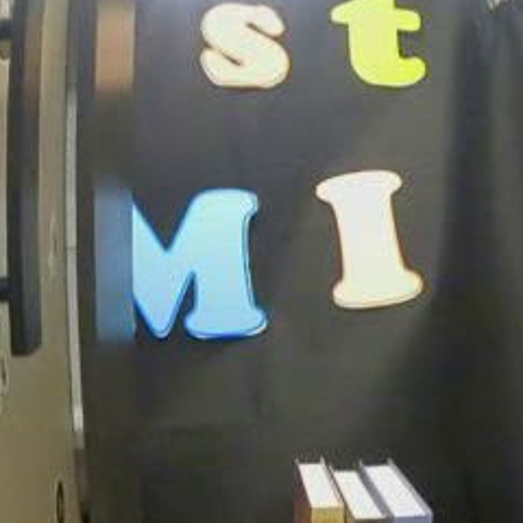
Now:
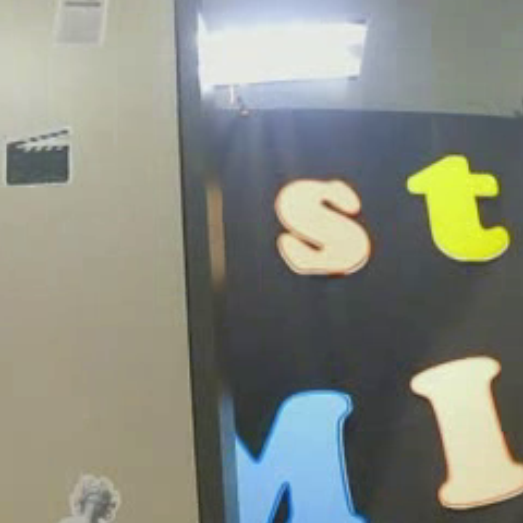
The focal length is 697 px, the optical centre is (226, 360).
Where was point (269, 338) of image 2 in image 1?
[183, 139]
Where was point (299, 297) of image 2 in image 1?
[215, 105]
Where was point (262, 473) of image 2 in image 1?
[171, 263]
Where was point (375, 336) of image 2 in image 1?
[286, 145]
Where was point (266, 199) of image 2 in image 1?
[193, 18]
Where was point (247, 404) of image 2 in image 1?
[158, 200]
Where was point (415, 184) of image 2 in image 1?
[339, 14]
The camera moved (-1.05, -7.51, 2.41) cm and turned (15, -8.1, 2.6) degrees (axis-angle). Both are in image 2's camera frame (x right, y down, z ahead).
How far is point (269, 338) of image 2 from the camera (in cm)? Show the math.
Same point in image 1: (183, 139)
Lens distortion: too large to triangulate
Depth by eye ≈ 129.3 cm
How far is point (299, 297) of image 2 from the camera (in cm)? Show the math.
Same point in image 1: (215, 105)
Lens distortion: too large to triangulate
Depth by eye ≈ 132.3 cm
